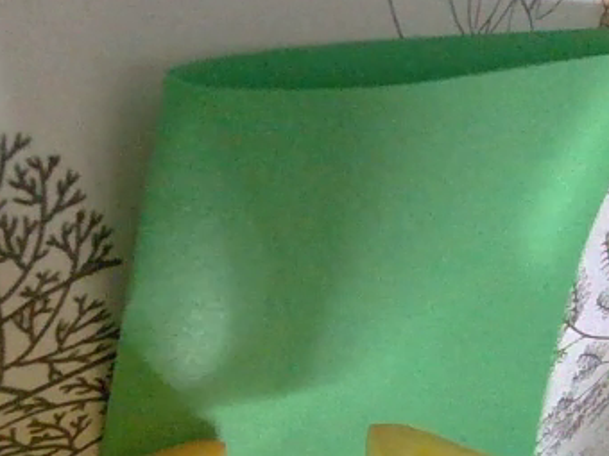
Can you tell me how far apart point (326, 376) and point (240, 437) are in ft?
0.049

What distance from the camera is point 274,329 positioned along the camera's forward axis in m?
0.087

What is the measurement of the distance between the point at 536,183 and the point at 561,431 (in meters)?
0.115

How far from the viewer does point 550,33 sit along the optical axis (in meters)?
0.097

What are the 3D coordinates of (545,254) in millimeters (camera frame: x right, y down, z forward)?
(43, 5, 127)

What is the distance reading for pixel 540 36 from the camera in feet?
0.313

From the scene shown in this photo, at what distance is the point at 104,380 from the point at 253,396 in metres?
0.023

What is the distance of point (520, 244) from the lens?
0.119 metres

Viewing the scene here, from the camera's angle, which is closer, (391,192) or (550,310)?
(391,192)

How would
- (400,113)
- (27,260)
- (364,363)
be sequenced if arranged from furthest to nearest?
(364,363) > (400,113) > (27,260)

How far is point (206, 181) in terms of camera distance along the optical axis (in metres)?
0.068

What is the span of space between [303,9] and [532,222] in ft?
0.221

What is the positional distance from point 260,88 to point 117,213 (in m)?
0.018

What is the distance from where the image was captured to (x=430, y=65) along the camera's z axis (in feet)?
0.272

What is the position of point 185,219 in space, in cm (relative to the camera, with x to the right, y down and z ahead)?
(-1.2, -0.1, 6.9)

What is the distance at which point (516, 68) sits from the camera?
0.307ft

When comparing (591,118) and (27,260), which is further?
(591,118)

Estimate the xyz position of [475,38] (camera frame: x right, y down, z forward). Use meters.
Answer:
(0.021, -0.023, 0.086)

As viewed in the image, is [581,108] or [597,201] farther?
[597,201]

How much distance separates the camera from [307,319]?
0.090m

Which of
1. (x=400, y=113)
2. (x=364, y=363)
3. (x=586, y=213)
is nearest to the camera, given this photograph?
(x=400, y=113)

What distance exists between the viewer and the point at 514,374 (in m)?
0.143
